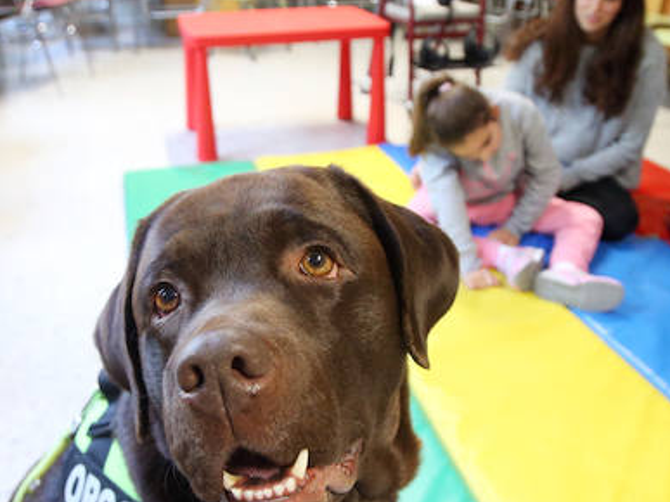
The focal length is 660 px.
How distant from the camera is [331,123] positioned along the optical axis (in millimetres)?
5086

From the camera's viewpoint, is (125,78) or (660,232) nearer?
(660,232)

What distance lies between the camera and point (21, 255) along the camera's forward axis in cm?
325

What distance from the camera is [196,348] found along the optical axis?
2.32ft

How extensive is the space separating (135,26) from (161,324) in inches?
353

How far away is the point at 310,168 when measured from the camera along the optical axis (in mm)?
1052

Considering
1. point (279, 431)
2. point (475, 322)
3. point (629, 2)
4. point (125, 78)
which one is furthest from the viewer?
point (125, 78)

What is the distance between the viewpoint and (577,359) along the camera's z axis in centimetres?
227

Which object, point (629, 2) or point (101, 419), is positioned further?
point (629, 2)

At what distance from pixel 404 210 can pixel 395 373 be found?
0.87 ft

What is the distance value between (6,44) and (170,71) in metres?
2.76

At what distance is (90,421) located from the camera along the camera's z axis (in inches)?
43.7

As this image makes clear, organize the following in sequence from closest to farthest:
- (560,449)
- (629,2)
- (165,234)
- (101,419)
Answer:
(165,234)
(101,419)
(560,449)
(629,2)

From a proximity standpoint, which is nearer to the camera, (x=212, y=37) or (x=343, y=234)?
(x=343, y=234)

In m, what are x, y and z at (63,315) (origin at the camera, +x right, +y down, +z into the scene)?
(-1.11, 0.28, 2.72)

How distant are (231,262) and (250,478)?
28cm

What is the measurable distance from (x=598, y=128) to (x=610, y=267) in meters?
0.69

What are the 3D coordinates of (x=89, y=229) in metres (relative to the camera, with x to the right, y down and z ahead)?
(-1.27, -0.09, 3.49)

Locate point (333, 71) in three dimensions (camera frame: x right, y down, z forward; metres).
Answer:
(-0.01, -1.73, 6.79)

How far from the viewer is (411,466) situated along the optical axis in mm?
1087

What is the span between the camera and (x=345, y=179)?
40.2 inches

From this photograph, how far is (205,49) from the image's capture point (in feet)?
13.7

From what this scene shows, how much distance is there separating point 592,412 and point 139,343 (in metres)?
1.56
